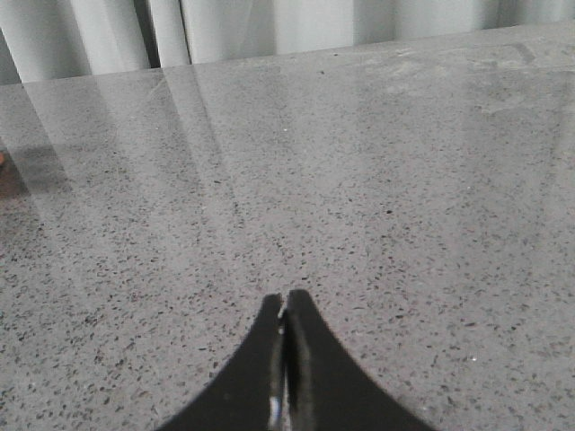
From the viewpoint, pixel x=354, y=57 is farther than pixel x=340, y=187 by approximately 260 millimeters.
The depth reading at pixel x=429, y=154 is 309 millimeters.
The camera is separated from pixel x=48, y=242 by 272 millimeters.
